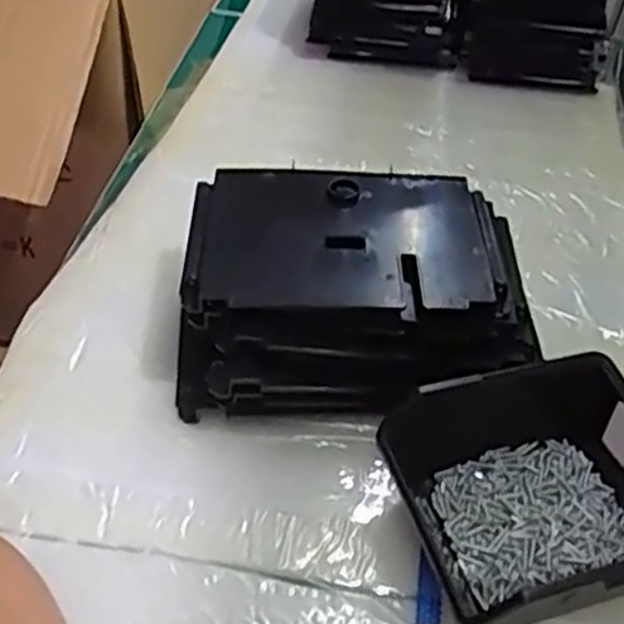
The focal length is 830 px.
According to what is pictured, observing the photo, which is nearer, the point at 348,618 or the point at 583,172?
the point at 348,618

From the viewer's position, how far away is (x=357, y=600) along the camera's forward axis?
1.315 ft

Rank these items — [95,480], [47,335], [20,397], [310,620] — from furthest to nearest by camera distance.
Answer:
[47,335] → [20,397] → [95,480] → [310,620]

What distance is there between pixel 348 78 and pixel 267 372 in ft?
1.396

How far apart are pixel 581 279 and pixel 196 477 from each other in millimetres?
314

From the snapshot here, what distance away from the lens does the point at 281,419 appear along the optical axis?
0.465 meters

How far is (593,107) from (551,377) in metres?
0.427

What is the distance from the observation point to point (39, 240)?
0.807 m

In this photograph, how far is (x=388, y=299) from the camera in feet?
1.488

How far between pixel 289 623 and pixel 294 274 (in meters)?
0.183

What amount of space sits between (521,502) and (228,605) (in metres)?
0.157

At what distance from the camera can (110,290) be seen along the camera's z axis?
0.564m

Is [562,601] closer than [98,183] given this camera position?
Yes

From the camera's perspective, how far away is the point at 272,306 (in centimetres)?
43.9

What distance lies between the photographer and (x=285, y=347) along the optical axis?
1.464 ft

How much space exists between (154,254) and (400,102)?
1.034 ft

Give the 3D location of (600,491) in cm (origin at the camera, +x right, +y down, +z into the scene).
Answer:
(15.4, 9.6, 43.7)

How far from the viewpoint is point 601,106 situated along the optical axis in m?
0.778

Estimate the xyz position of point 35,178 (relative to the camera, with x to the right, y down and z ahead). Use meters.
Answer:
(-0.196, -0.095, 0.594)

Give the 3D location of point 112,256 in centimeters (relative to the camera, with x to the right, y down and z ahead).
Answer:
(-13.9, -3.9, 58.4)

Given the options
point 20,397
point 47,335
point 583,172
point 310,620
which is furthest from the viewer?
point 583,172

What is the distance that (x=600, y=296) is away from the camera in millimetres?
574

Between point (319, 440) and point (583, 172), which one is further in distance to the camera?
point (583, 172)
